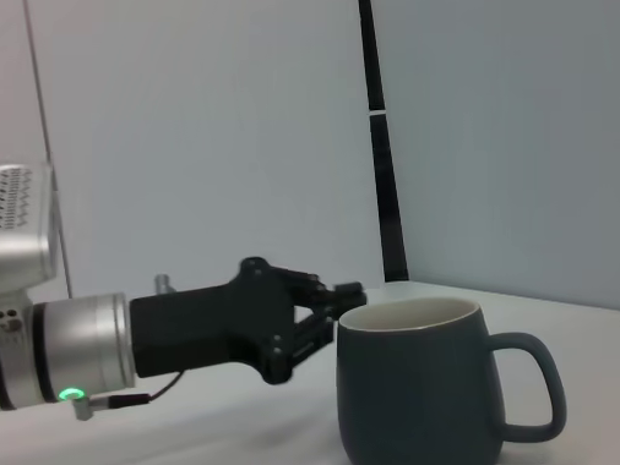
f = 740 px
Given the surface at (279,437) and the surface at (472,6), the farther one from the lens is the surface at (472,6).
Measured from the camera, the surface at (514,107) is 797 millimetres away.
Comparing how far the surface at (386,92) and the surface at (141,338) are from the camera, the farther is the surface at (386,92).
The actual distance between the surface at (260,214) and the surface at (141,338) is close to 504 millimetres.
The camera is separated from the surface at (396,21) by 946 millimetres.
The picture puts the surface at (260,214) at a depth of 931 millimetres.
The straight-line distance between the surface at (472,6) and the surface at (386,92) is 208 millimetres.
